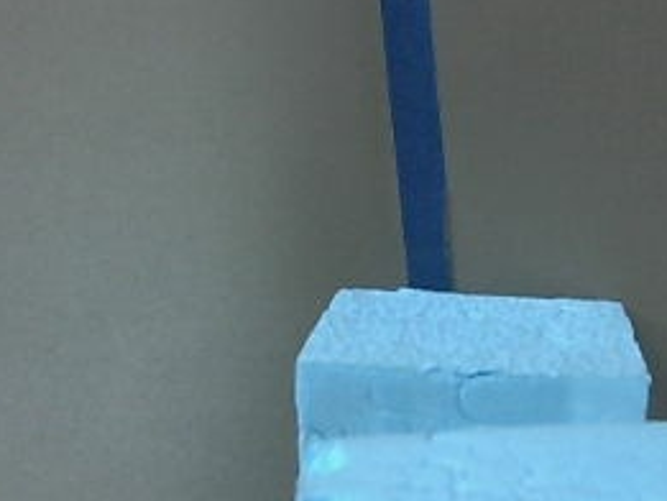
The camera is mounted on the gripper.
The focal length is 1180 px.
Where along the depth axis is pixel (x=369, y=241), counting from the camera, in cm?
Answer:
24.5
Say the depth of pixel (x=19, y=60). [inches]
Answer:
9.8
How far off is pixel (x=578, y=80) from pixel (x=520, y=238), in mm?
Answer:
34
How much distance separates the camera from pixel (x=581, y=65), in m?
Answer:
0.232
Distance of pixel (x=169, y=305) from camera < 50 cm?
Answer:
yes
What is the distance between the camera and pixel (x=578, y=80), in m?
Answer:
0.233
